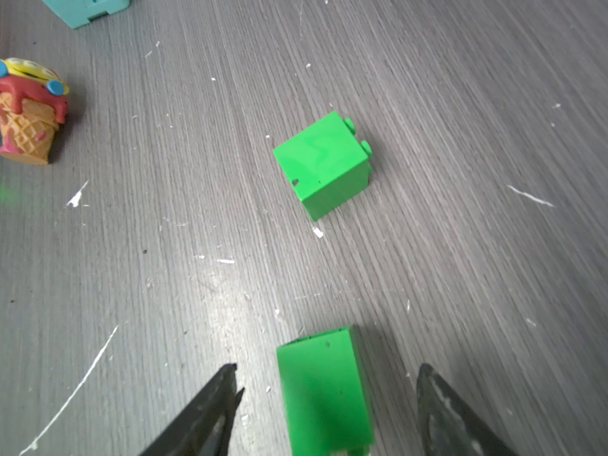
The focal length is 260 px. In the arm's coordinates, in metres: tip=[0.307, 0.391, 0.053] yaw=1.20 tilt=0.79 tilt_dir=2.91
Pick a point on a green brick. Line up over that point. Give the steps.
Green brick: at (325, 394)
Spot straight below the gripper: (333, 373)
Error right in the image ≈ -0.003 m
Error up in the image ≈ -0.006 m
Image right, in the arm's axes = (cos(yaw), sin(yaw)) = (cos(1.20), sin(1.20)) = (0.362, 0.932)
Image up, in the arm's axes = (-sin(yaw), cos(yaw)) = (-0.932, 0.362)
Move = error right · image right + error up · image up = -0.003 · (0.362, 0.932) + (-0.006) · (-0.932, 0.362) = (0.005, -0.005) m
New position = tip + move = (0.307, 0.391) + (0.005, -0.005) = (0.312, 0.386) m
Length of the move = √(0.005² + (-0.005)²) = 0.007 m
Lined up to begin with (within 0.02 m)? 0.007 < 0.02, so yes
